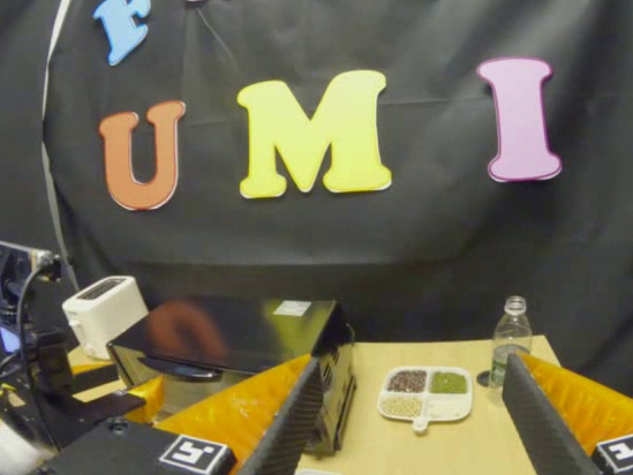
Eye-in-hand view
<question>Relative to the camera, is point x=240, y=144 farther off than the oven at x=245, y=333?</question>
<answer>Yes</answer>
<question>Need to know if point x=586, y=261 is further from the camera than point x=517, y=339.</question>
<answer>Yes</answer>
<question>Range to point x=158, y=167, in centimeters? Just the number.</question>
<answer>90.9</answer>
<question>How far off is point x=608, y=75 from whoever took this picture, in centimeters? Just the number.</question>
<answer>55.2</answer>
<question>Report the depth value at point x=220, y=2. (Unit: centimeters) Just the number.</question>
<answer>76.2</answer>
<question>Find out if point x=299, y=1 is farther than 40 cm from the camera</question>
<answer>Yes</answer>
